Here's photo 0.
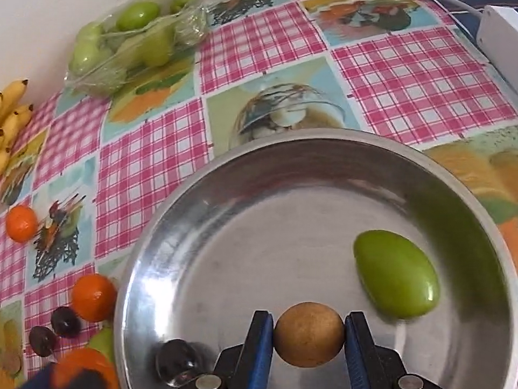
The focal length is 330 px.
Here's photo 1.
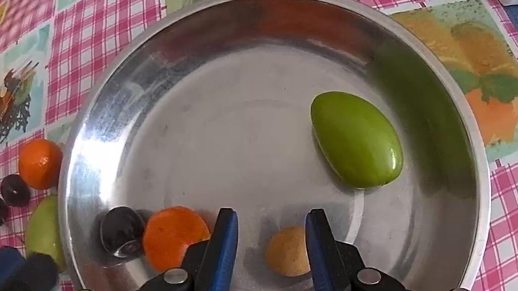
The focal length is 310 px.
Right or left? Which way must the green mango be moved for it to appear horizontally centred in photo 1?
Right.
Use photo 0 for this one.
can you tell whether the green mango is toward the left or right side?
Right.
